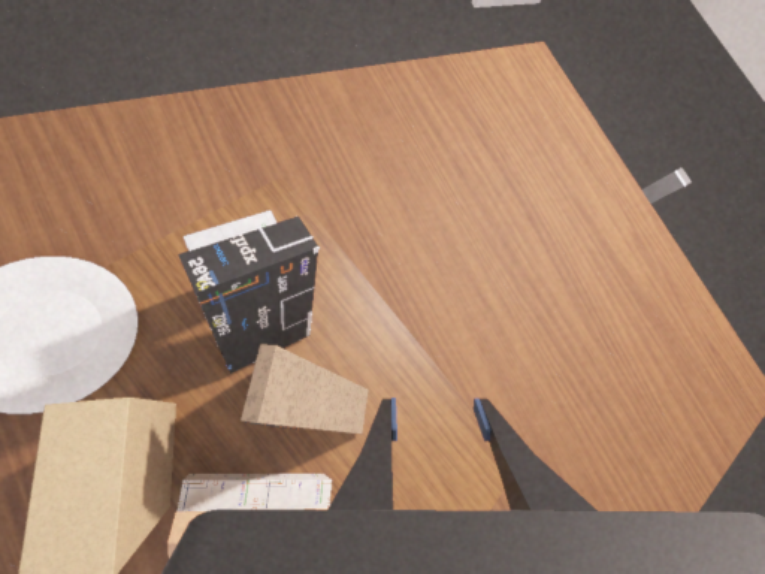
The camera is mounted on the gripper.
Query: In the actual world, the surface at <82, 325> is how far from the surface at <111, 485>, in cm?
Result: 23.1
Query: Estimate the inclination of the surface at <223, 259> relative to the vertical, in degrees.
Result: 75
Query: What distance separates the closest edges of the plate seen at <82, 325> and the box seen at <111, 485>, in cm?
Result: 3.1
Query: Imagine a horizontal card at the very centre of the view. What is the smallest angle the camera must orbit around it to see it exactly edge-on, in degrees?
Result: 63
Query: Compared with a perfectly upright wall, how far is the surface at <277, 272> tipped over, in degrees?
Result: 15
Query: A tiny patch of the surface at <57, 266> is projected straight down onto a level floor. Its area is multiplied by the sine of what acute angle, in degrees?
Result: 77
